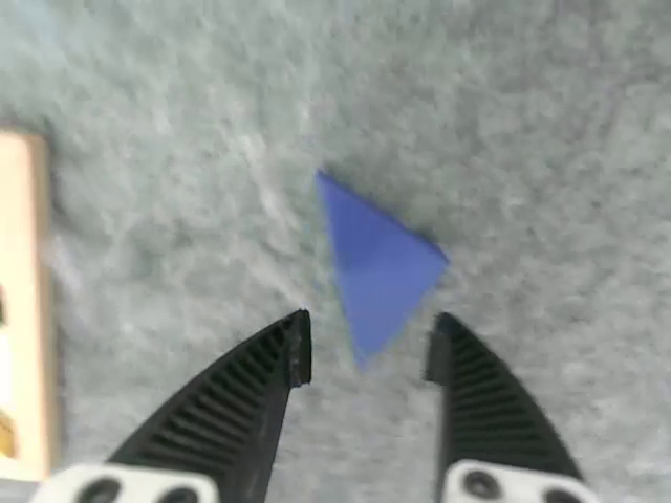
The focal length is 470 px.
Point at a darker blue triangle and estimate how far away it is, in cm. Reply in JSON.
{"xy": [376, 257], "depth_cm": 14.5}
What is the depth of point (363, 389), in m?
0.168
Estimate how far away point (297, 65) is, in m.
0.131
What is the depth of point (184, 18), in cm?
12.7
